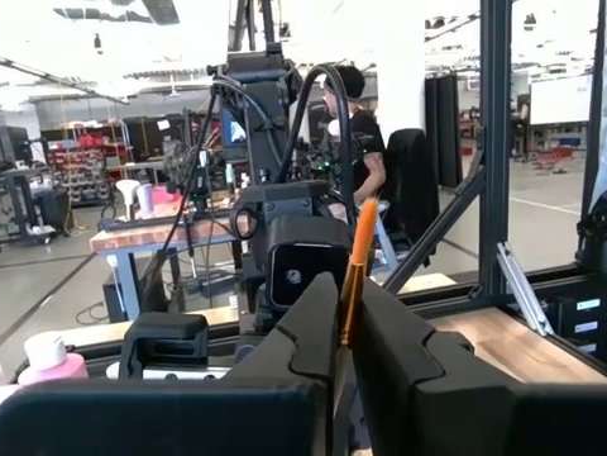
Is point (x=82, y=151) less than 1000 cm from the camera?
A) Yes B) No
A
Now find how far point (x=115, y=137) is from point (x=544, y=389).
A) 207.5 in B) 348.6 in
A
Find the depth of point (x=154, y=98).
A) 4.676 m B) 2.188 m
A
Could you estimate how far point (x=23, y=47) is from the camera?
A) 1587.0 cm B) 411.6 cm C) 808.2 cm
B
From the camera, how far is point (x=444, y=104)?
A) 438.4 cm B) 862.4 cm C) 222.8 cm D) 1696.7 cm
A
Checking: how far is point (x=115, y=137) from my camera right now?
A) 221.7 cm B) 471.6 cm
B
